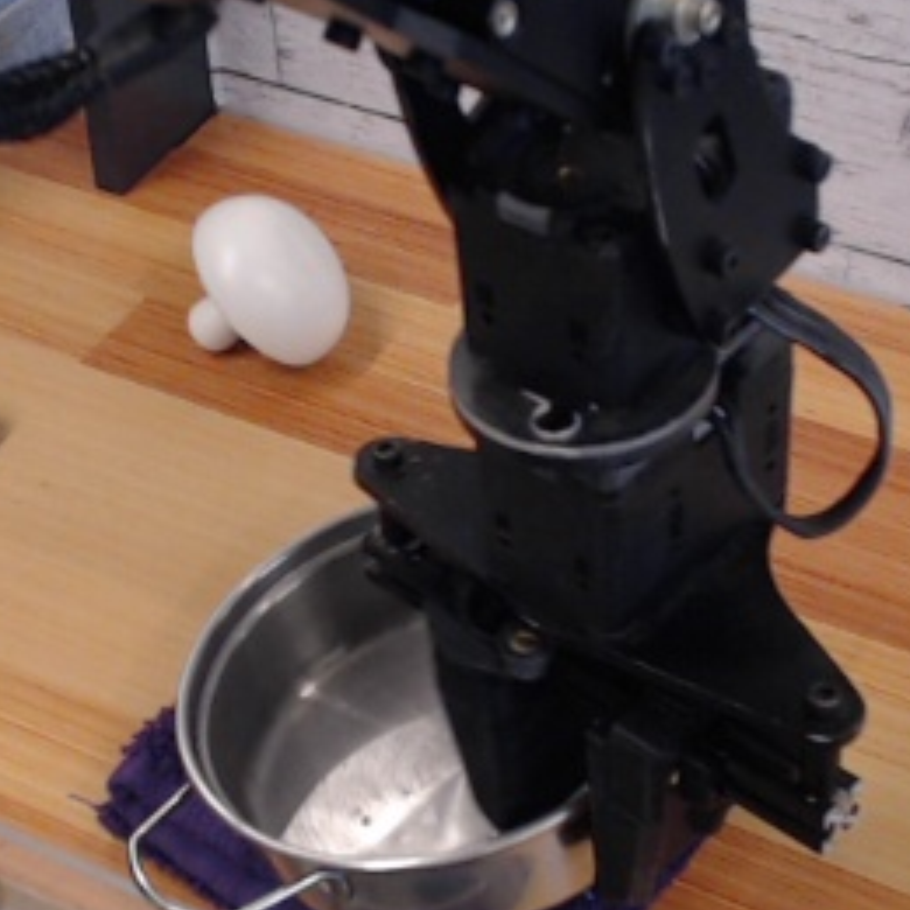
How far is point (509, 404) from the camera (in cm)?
30.7
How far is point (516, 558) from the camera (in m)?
0.339
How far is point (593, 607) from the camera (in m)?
0.331
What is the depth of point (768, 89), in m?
0.301
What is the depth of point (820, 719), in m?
0.320
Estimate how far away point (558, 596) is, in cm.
33.6
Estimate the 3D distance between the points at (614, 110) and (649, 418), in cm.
4.4
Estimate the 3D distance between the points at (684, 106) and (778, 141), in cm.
2.9
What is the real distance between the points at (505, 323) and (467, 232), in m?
0.015
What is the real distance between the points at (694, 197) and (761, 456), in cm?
7.4
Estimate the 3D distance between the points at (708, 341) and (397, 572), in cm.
10.2
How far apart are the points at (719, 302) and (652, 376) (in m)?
0.016
